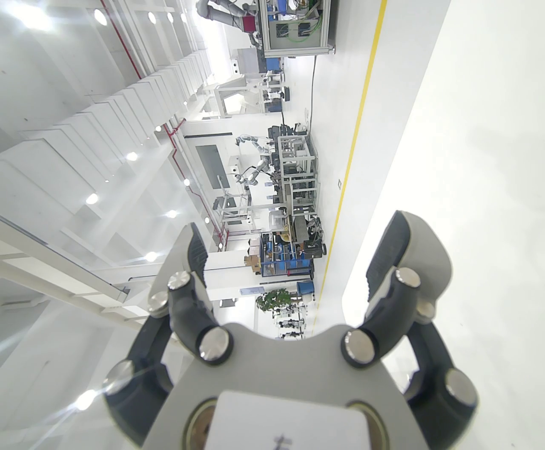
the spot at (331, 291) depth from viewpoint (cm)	376.0
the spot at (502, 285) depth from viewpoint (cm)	19.9
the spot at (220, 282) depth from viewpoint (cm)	569.4
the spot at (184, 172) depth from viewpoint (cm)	597.8
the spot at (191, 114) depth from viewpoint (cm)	570.1
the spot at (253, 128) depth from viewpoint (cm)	558.1
